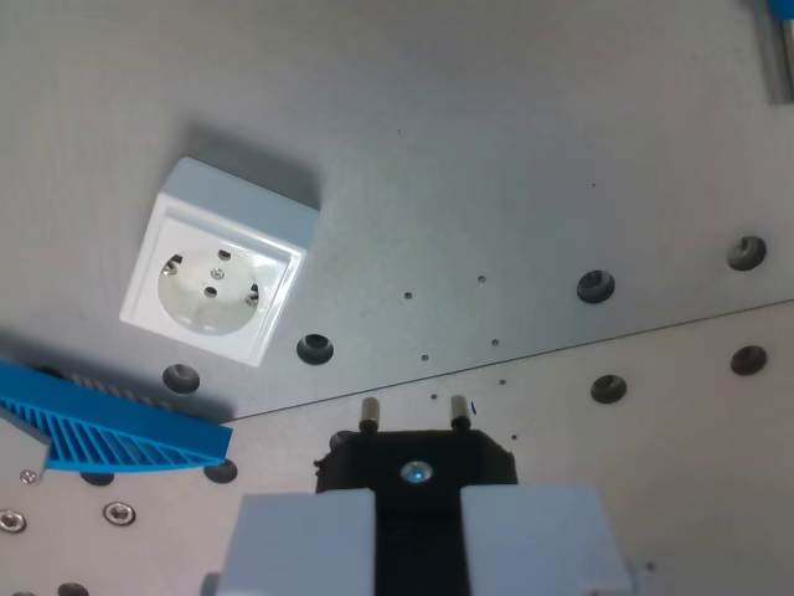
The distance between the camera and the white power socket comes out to 12.4 inches.
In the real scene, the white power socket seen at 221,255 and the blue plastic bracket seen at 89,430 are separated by 4.4 inches, point to point.
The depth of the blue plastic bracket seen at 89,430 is 13.9 inches.
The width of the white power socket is 2.3 inches.
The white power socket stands 2.0 inches high.
